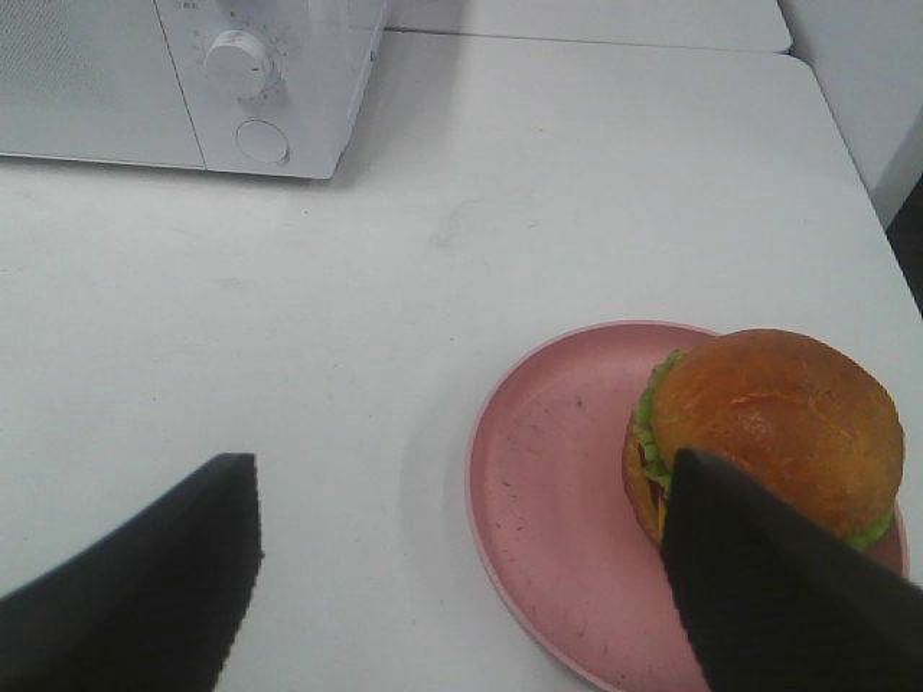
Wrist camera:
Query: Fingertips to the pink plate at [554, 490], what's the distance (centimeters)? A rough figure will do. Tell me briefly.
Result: Distance is 27 cm.
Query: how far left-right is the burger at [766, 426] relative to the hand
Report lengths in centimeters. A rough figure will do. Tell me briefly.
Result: Around 13 cm right.
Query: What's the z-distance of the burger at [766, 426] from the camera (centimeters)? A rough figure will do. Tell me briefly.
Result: It's about 30 cm away.
